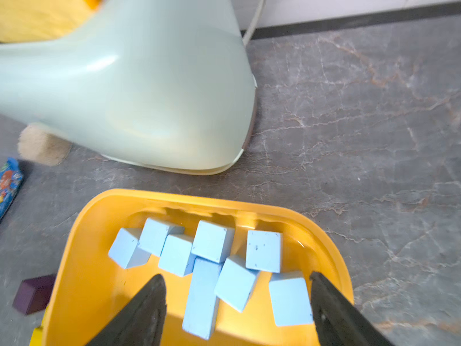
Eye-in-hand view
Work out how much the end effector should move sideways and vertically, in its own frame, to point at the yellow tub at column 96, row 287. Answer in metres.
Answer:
Left 0.156 m; down 0.113 m.
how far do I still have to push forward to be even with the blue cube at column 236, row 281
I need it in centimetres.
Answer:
Approx. 4.8 cm.
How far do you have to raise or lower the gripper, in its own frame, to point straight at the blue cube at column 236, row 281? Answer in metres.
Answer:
Down 0.067 m.
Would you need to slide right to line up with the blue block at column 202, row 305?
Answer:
No.
